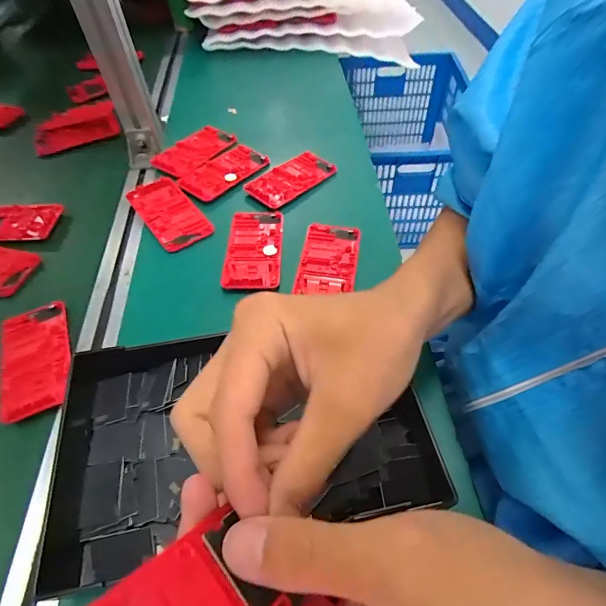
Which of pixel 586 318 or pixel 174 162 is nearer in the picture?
pixel 586 318

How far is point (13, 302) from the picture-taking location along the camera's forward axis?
1.432 feet

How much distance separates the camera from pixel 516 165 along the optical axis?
9.13 inches

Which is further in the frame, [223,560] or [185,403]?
[185,403]

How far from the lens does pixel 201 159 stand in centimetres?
54.9

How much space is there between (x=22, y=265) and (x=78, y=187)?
0.819 feet

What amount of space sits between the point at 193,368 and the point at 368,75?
1649 millimetres

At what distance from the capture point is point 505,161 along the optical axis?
23.3 centimetres

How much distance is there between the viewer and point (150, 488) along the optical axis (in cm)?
27.9

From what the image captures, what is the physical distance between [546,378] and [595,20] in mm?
190

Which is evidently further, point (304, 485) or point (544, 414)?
point (544, 414)

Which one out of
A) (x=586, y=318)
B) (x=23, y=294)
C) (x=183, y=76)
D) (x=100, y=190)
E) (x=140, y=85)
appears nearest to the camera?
(x=586, y=318)

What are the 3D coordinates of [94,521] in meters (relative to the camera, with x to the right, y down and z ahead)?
(-0.143, 0.150, 0.271)

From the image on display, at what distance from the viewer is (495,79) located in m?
0.264

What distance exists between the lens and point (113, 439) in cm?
30.5

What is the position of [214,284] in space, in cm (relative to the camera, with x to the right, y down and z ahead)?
(-14.1, -2.9, 62.6)

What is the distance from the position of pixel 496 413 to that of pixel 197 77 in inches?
30.36

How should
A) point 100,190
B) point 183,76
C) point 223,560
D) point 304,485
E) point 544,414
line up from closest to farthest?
point 223,560, point 304,485, point 544,414, point 100,190, point 183,76

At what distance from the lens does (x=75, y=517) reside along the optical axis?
0.274 m

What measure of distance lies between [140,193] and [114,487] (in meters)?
0.356

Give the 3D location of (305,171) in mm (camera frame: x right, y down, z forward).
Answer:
(3, -176, 530)

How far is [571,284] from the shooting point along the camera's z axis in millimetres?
215

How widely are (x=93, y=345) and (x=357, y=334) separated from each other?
32.0 cm
